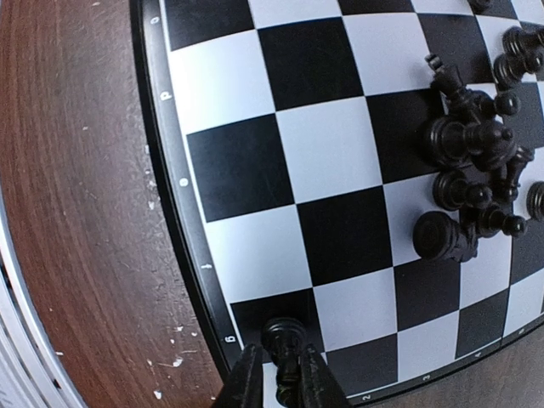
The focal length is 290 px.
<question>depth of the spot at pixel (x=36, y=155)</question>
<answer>Approx. 11.0 centimetres</answer>
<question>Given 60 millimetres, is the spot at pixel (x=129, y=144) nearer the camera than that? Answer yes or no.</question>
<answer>No</answer>
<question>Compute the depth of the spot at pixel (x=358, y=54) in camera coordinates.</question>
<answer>Approx. 9.0 centimetres</answer>
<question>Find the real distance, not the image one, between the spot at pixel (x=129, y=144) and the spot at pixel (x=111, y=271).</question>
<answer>Approx. 6.0 centimetres</answer>
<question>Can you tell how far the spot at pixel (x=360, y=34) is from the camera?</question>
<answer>Approx. 8.9 centimetres</answer>
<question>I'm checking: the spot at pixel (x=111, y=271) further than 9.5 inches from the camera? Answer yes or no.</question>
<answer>No</answer>
